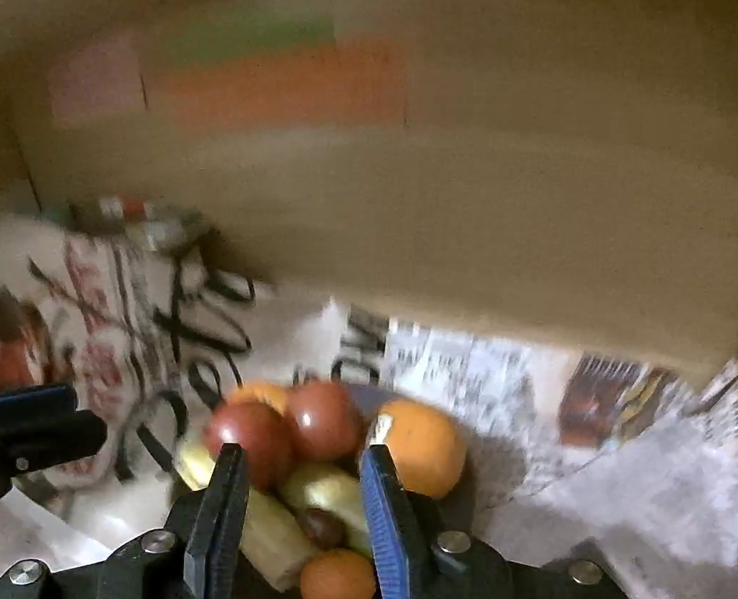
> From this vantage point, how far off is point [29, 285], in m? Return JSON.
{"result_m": 0.313}
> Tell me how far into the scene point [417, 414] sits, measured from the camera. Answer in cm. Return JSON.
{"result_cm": 24.9}
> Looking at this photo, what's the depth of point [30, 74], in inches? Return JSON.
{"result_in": 13.8}
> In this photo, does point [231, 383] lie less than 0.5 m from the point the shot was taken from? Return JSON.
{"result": true}
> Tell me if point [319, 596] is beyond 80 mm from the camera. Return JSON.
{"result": true}
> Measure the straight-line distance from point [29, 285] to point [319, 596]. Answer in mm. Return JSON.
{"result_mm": 354}
